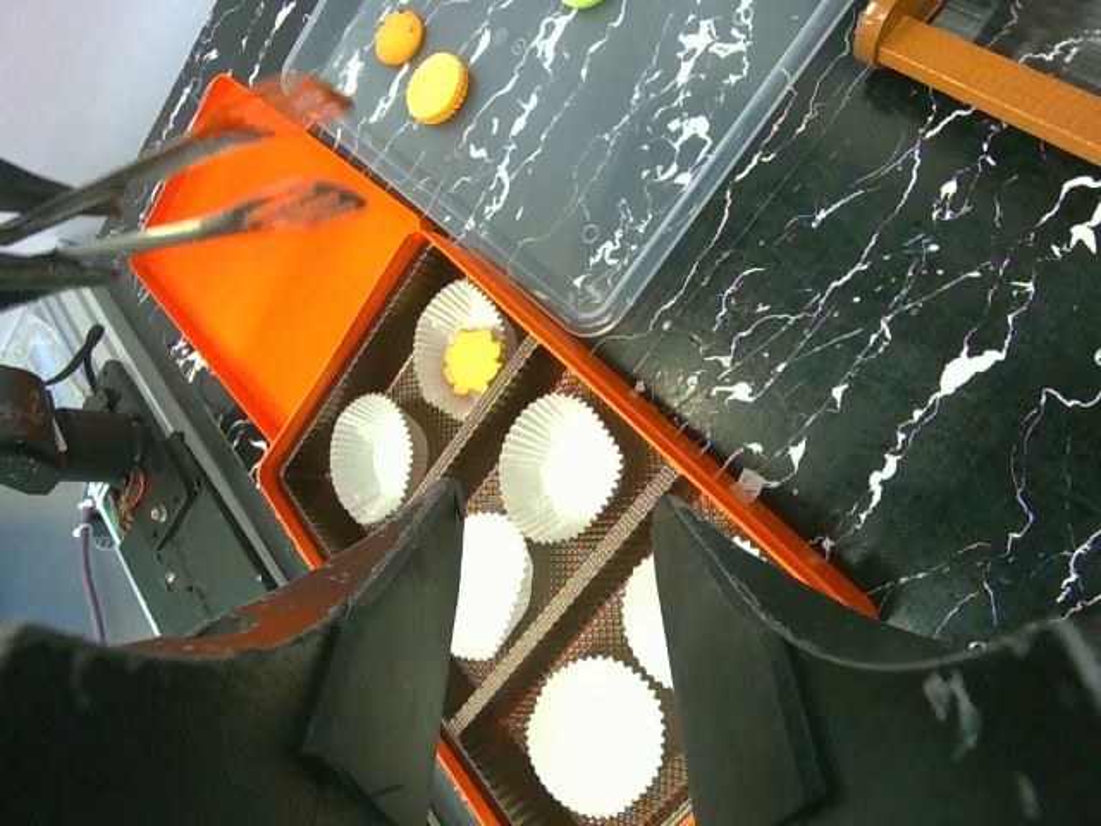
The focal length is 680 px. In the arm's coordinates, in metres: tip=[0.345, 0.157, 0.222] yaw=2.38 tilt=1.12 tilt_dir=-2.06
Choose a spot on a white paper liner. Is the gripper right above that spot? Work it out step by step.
White paper liner: at (594, 727)
Going straight down, the gripper lands at: (759, 526)
Gap right in the picture ~ -0.079 m
Gap up in the picture ~ -0.096 m
Picture right, in the arm's axes = (cos(yaw), sin(yaw)) = (cos(2.38), sin(2.38)) = (-0.724, 0.690)
Picture up, in the arm's axes = (-sin(yaw), cos(yaw)) = (-0.690, -0.724)
Move = gap right * picture right + gap up * picture up = -0.079 * (-0.724, 0.690) + (-0.096) * (-0.690, -0.724) = (0.123, 0.015) m
Goal = tip + move = (0.345, 0.157) + (0.123, 0.015) = (0.468, 0.172) m
Length of the move = sqrt(0.123**2 + 0.015**2) = 0.124 m
Lined up (within 0.02 m)? 0.124 >= 0.02, so no
